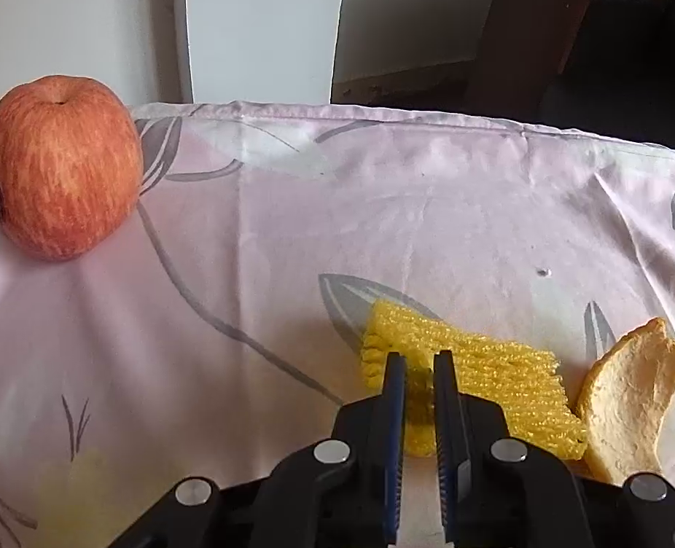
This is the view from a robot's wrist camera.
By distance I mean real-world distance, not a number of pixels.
Operator: Determine the distance from the spot at (522, 423) to the spot at (648, 28). Round it.
Robot: Around 1.03 m.
Operator: Work out which of the spot at (501, 383) and the spot at (297, 289) is closer to the camera.
Robot: The spot at (501, 383).
Operator: Depth reading at the spot at (522, 423)? Round it.
Robot: Around 0.13 m.
Operator: Judging from the image, how far is the spot at (597, 81) from the spot at (80, 71)? Round it.
Robot: Around 0.91 m.
Operator: Compared with the spot at (597, 81), is the spot at (449, 51) farther from the camera? (Y/N)
Robot: Y.
